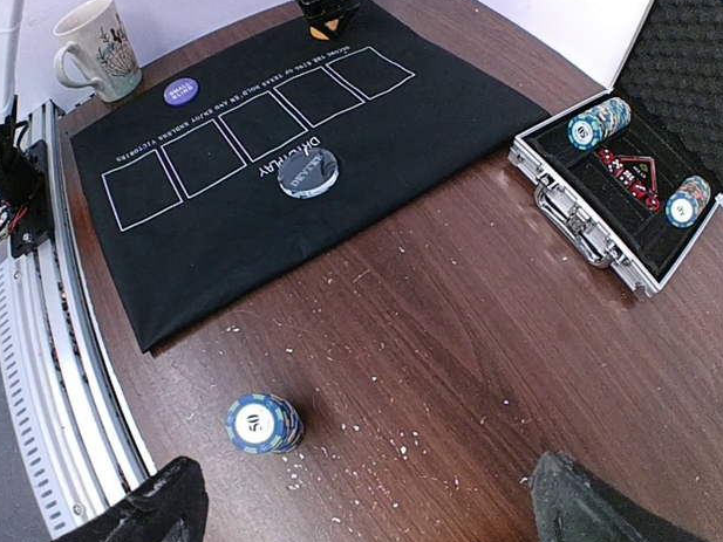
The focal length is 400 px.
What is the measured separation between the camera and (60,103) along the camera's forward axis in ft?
1.626

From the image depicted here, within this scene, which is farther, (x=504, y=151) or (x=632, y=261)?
(x=504, y=151)

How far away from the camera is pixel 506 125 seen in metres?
0.392

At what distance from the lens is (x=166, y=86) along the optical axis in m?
0.458

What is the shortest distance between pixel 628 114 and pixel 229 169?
477 millimetres

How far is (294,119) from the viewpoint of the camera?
1.385ft

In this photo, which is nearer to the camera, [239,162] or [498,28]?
[239,162]

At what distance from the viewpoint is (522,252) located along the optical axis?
35.2 centimetres

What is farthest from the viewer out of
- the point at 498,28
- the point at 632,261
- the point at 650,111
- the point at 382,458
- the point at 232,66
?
the point at 498,28

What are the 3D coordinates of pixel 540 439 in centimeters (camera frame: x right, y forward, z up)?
(14.5, 28.1, -13.7)

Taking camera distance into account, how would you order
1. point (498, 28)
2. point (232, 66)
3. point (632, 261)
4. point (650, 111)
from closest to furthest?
point (632, 261)
point (650, 111)
point (232, 66)
point (498, 28)

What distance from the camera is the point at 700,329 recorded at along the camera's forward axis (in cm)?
31.1

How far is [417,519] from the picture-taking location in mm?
259

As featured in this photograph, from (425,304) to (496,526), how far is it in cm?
19.4

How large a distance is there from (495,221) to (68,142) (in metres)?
0.565

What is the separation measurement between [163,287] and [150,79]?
0.360 meters

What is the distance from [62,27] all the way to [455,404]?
652 millimetres

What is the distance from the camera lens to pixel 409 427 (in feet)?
0.951

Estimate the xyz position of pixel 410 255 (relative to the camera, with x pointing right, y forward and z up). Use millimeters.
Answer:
(44, 352, 14)

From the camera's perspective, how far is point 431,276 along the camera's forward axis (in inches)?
13.51

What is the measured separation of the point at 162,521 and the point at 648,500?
1.245ft

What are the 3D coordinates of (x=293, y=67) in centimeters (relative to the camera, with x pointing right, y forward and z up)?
(-8.9, 46.6, 26.5)

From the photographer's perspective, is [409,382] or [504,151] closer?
[409,382]
